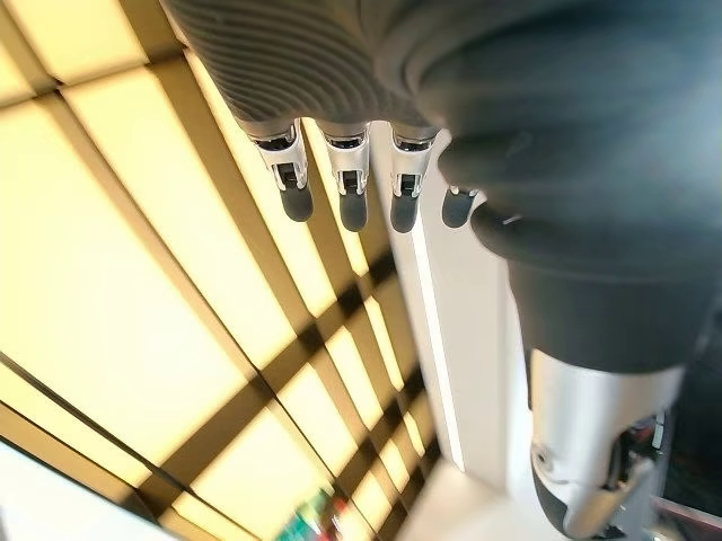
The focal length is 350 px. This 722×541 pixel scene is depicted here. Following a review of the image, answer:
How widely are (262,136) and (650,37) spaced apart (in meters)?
0.09

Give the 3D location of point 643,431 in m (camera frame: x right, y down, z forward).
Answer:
(0.086, 0.044, 0.110)

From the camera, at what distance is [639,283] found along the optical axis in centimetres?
5.8

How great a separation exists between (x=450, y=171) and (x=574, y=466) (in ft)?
0.42

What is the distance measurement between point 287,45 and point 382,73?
1.6 centimetres

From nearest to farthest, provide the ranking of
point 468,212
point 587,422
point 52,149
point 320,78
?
point 320,78 → point 587,422 → point 468,212 → point 52,149

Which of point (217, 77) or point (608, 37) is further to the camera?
point (217, 77)

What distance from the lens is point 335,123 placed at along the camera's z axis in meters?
0.08

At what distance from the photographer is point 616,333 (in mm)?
70

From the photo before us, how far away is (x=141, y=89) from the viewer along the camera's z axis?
1.363 feet

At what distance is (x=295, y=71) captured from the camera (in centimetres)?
6.2

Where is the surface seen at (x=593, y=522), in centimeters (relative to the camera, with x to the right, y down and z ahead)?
(9.4, 9.7, 14.7)

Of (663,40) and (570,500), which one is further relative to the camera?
(570,500)

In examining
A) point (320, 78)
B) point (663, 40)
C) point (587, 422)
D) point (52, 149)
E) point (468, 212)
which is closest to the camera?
point (663, 40)

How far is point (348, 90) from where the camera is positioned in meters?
0.07

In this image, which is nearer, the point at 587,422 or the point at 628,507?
the point at 587,422

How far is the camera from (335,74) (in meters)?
0.06

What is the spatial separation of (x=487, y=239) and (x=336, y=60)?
0.04 meters

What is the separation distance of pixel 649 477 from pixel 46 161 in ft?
1.80

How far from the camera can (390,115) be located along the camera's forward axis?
78 millimetres

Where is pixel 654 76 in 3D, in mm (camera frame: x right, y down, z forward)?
(31, -23, 38)

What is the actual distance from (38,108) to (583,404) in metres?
0.52

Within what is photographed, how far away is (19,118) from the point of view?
345 millimetres
